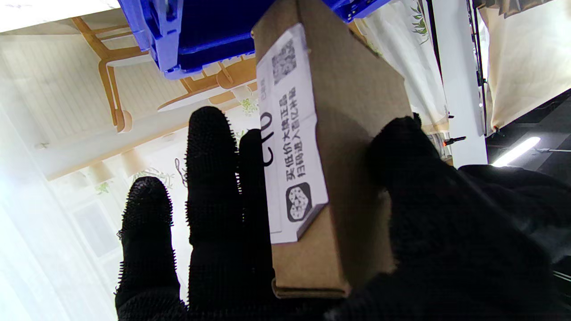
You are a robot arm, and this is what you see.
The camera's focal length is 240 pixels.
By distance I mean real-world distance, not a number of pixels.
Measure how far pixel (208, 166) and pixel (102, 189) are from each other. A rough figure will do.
48 cm.
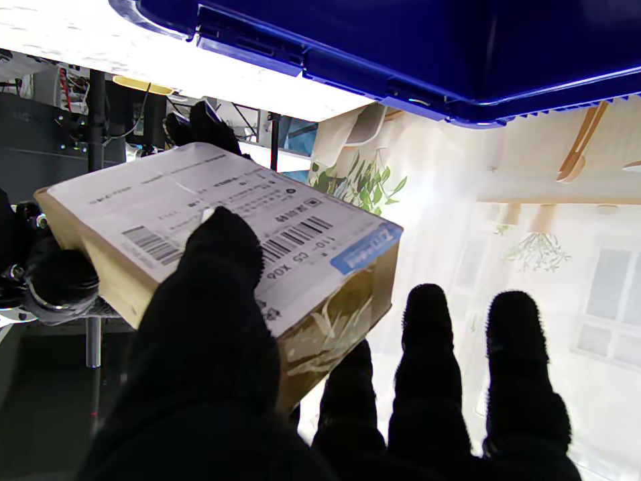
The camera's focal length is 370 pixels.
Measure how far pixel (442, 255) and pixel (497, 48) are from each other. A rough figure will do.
45 cm.
